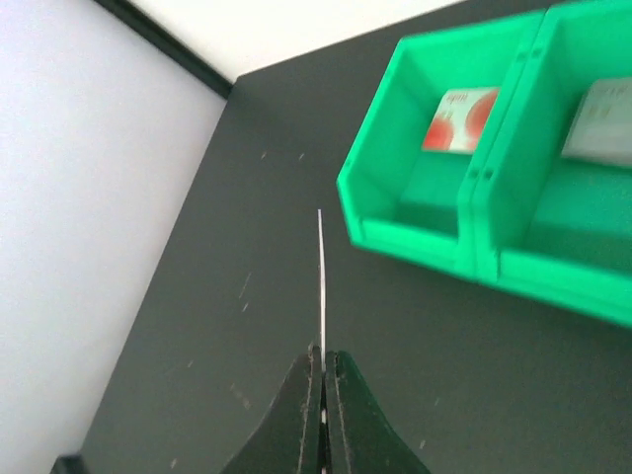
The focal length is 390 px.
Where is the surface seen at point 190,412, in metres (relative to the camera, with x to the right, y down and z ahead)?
(-0.149, 0.212, 0.468)

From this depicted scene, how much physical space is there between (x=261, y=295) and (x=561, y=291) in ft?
1.031

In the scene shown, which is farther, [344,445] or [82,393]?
[82,393]

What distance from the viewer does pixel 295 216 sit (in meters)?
0.473

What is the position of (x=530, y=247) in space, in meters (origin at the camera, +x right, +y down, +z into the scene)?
(0.159, 0.007, 0.278)

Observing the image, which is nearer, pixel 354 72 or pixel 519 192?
pixel 519 192

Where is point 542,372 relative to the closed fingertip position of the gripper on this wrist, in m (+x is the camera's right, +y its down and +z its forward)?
(0.147, 0.054, 0.153)

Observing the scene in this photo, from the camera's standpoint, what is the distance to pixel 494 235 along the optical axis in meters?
0.246

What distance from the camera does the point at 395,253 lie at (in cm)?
31.9

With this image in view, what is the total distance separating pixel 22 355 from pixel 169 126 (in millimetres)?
455

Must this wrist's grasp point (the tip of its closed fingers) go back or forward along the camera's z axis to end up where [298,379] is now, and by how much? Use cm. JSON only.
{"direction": "back", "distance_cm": 1.9}

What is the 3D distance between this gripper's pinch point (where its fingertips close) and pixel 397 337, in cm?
24.5

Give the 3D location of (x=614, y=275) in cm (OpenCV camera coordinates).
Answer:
(16.4, 2.0, 20.6)

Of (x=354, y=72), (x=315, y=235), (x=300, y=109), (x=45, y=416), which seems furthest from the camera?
(x=45, y=416)

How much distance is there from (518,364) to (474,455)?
0.068 meters

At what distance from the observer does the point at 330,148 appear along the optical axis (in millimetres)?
478

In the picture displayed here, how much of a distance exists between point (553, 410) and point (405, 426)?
0.103 m

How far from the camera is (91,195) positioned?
25.44 inches

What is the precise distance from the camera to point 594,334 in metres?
0.238

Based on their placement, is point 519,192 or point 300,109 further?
point 300,109

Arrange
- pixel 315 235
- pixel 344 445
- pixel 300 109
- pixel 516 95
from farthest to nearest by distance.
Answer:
1. pixel 300 109
2. pixel 315 235
3. pixel 516 95
4. pixel 344 445

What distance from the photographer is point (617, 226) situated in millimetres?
248

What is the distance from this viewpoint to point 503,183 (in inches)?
9.45

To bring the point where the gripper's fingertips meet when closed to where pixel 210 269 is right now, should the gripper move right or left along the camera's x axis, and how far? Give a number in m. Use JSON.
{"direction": "left", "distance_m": 0.148}

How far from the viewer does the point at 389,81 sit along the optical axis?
13.05 inches

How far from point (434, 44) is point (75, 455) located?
820 mm

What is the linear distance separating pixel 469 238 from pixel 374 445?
22.2 cm
